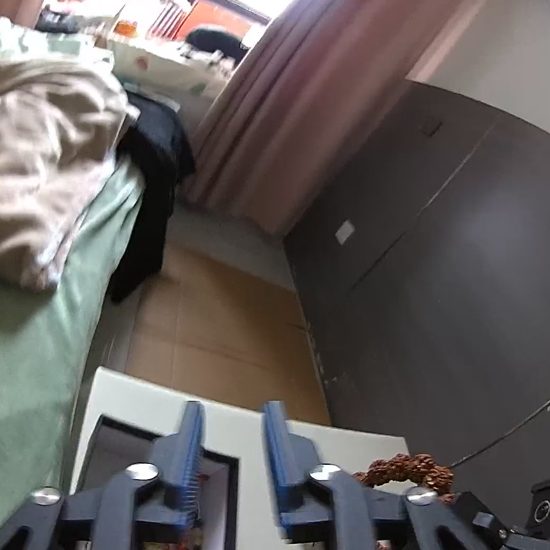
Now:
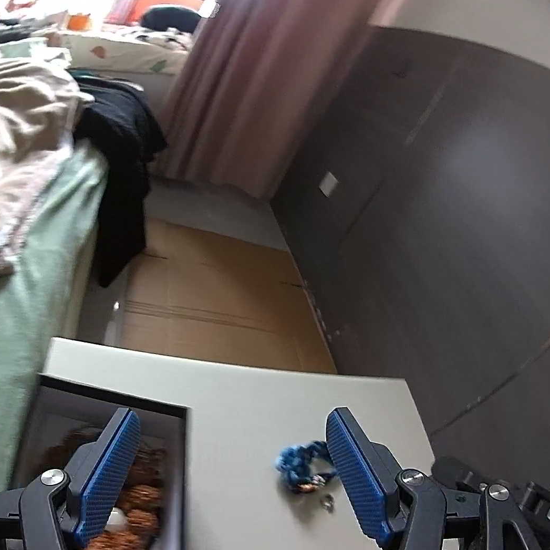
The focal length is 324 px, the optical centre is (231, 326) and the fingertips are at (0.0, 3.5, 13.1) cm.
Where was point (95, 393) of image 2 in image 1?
[142, 434]
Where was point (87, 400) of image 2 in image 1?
[135, 440]
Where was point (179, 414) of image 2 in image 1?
[230, 463]
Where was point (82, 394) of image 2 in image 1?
[132, 434]
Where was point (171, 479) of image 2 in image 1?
[213, 519]
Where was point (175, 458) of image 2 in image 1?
[221, 499]
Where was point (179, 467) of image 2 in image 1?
[227, 510]
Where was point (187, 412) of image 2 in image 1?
[238, 462]
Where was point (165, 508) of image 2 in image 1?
[204, 546]
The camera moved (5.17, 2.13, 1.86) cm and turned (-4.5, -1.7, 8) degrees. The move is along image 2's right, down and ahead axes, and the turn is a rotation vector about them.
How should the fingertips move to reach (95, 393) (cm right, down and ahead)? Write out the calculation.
Same point in image 1: (142, 434)
Lens distortion: too large to triangulate
Estimated depth ≈ 19.2 cm
Right of the camera ≈ -8.7 cm
Down from the camera ≈ 4.3 cm
Offset = (right, down, depth) - fingertips = (-8.7, 4.3, 19.2) - (0.0, 3.5, 13.1) = (-8.7, 0.8, 6.1) cm
Between the fingers? no
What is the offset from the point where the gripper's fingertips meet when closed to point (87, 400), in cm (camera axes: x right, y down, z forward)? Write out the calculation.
Same point in image 1: (135, 440)
Lens distortion: too large to triangulate
Estimated depth ≈ 19.5 cm
Right of the camera ≈ -9.5 cm
Down from the camera ≈ 4.9 cm
Offset = (right, down, depth) - fingertips = (-9.5, 4.9, 19.5) - (0.0, 3.5, 13.1) = (-9.5, 1.4, 6.4) cm
Between the fingers? no
